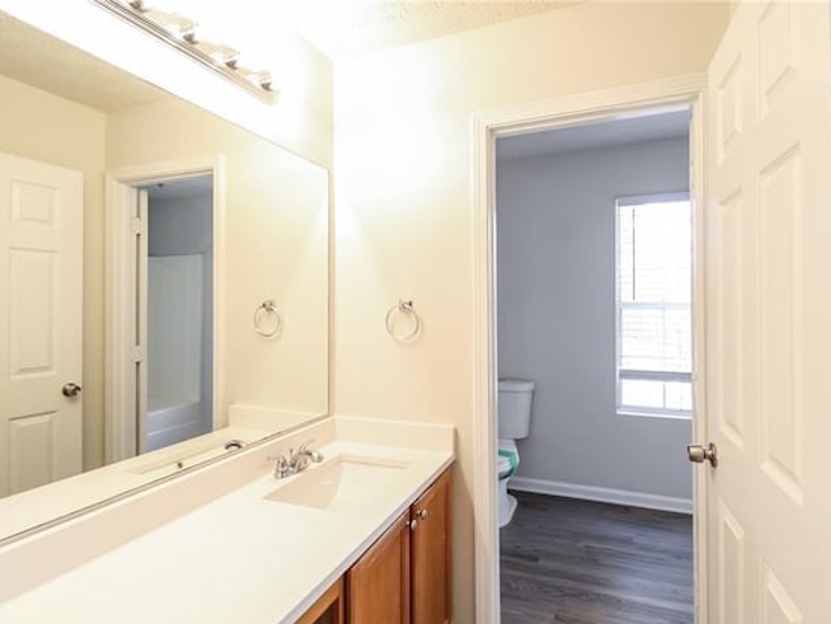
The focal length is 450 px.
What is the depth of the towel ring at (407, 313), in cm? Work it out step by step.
Edge pixels: (402, 299), (402, 342)
True span ≈ 17.8 cm
Span in pixels = 342 − 299 = 43 px
Depth = focal length × true span ÷ span in pixels = 450 × 17.8 ÷ 43 = 186.3 cm
